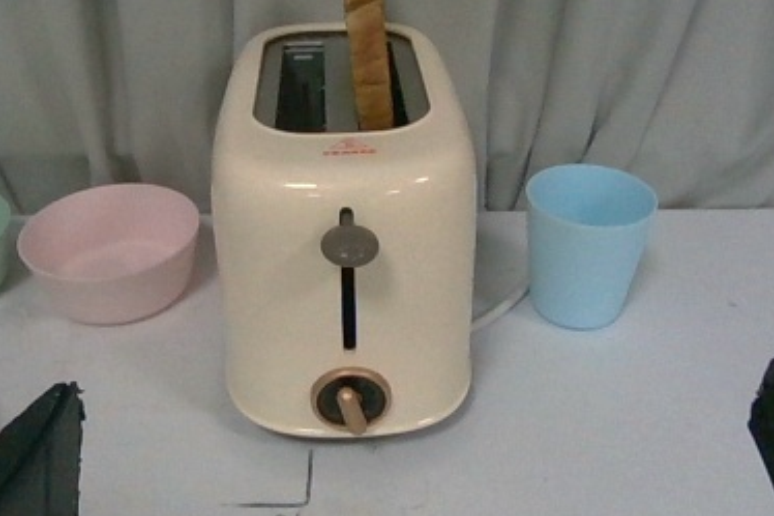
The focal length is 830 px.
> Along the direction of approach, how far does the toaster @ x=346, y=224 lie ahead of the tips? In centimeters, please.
roughly 22.1 centimeters
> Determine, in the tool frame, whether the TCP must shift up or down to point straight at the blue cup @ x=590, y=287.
down
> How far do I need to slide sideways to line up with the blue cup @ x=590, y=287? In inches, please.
right: 6.0 inches
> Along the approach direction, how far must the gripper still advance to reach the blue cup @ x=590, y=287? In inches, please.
roughly 12.6 inches
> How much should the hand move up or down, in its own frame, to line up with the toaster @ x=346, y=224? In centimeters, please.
down: 11.3 centimeters
